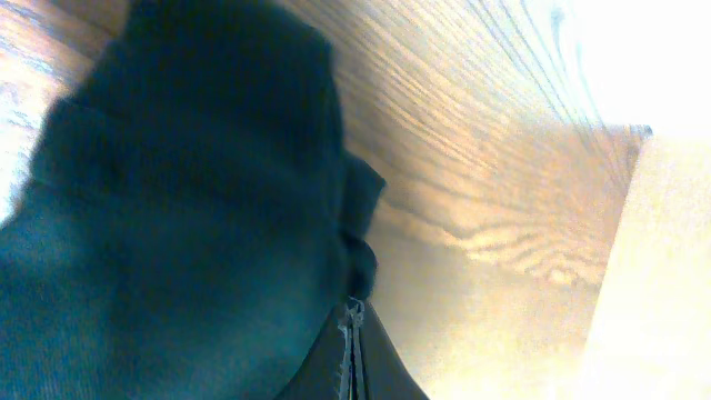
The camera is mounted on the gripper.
how much to nudge the hand left or right for the black fabric located at (186, 253) left 7.8 cm
Could you estimate how far the black fabric located at (186, 253) is from the camera? 16.7 cm
